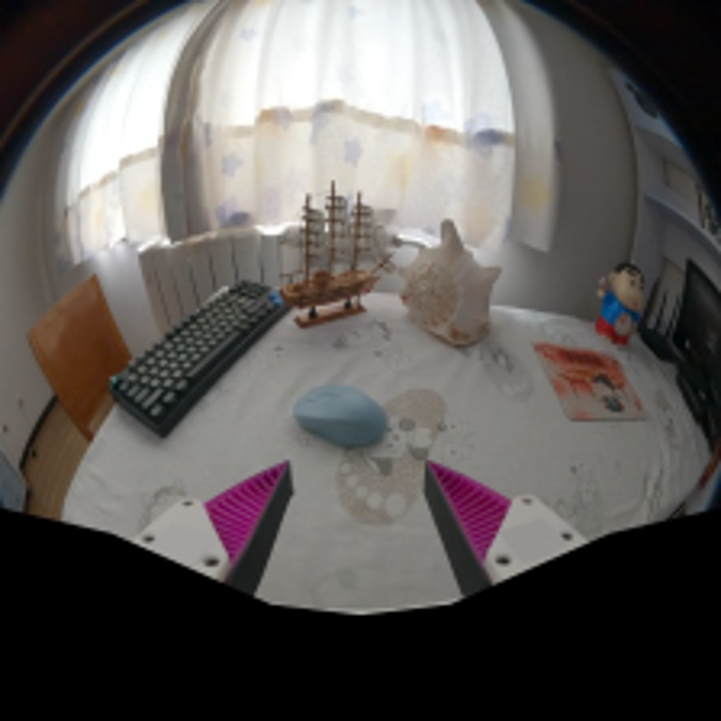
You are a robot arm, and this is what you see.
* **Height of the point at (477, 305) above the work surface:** 7 cm.
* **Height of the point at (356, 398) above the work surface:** 3 cm.
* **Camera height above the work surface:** 24 cm.
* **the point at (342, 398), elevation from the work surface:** 3 cm.
